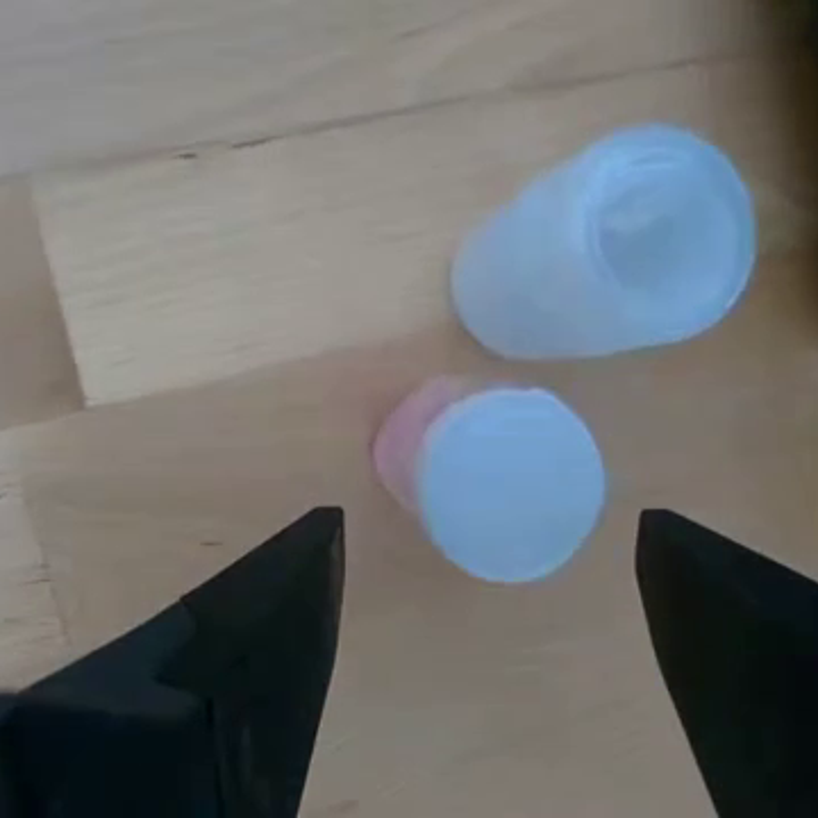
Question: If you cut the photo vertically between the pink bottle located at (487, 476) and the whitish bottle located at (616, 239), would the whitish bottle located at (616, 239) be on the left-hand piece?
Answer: No.

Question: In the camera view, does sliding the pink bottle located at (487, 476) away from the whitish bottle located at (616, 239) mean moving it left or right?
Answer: Left.

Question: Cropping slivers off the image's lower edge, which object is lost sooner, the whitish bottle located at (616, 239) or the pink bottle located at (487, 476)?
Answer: The pink bottle.

